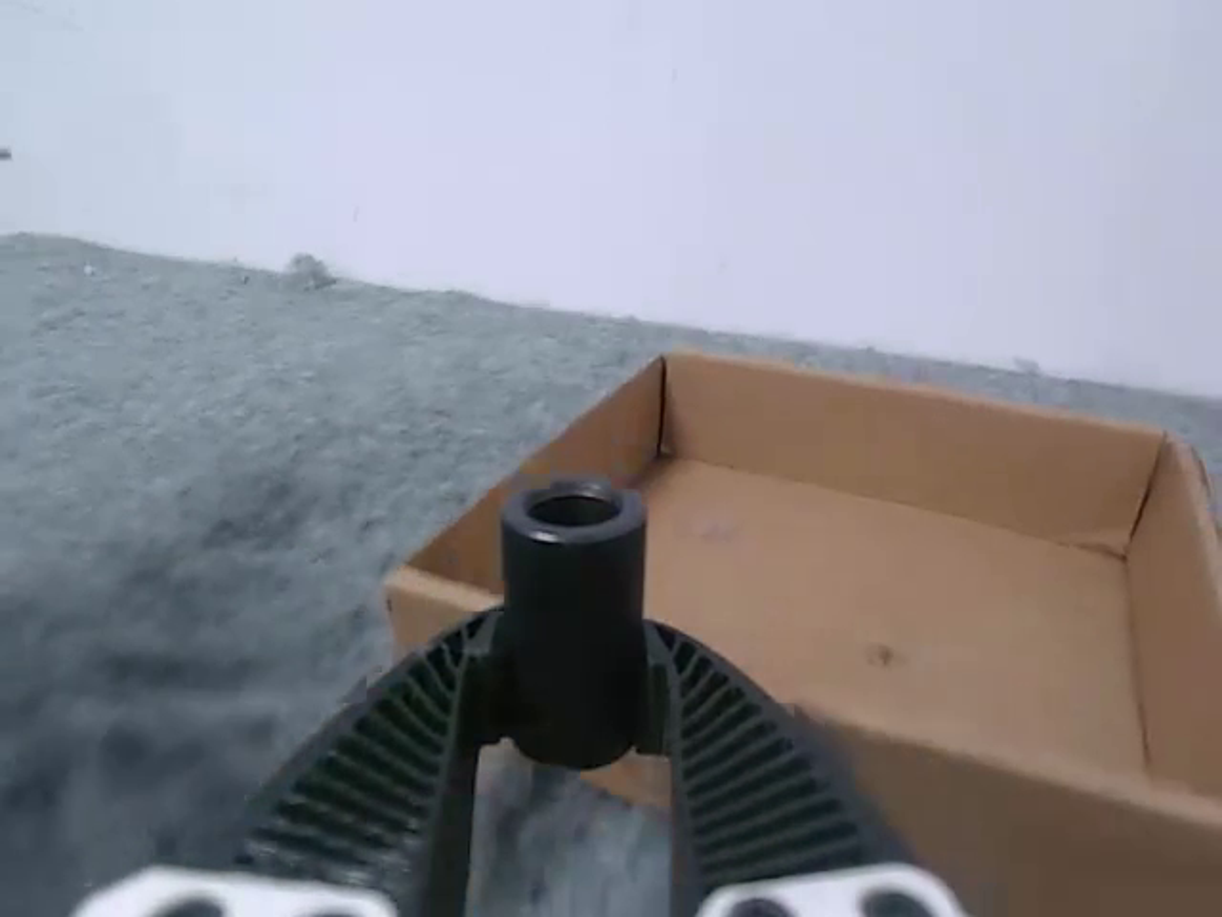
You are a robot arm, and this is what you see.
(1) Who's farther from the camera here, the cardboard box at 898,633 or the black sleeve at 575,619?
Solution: the cardboard box
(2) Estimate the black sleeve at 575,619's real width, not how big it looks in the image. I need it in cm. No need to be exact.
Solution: 2 cm
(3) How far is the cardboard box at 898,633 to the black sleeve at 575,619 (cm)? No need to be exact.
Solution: 17 cm
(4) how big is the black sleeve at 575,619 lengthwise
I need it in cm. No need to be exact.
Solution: 4 cm
